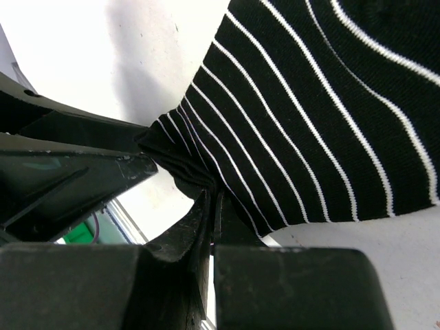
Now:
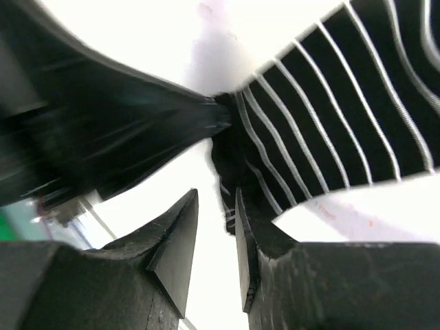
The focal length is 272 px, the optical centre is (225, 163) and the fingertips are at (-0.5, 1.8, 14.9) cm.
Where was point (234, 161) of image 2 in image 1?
[194, 183]
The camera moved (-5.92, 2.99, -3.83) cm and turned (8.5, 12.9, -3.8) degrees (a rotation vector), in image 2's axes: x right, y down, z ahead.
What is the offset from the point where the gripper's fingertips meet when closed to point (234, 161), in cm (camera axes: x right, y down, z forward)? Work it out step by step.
Match in image 1: (194, 183)
Lens distortion: small
Without the rotation = (194, 183) rotated by (-8.5, -12.9, 3.8) degrees = (125, 222)
Shift in x = 125 - 234 = -109 px
Pixels from centre = 125 - 225 = -100 px
Depth = (focal length × move right - pixels from centre × move ahead) / shift = (272 × (-5.92) - (-100) × (-3.83)) / (-109) = (-1610.24 - 383) / (-109) = -1993.24 / (-109) = 18.3 cm
Right of the camera = (x - centre x) × depth / focal length = (234 - 225) × 18.3 / 272 = 0.6 cm
Down from the camera = (y - centre y) × depth / focal length = (161 - 163) × 18.3 / 272 = -0.1 cm
From the fingertips = (right, down, depth) - fingertips = (0.6, -0.1, 18.3) - (-0.5, 1.8, 14.9) = (1.1, -1.9, 3.4) cm
Is that point where the fingertips would close? no
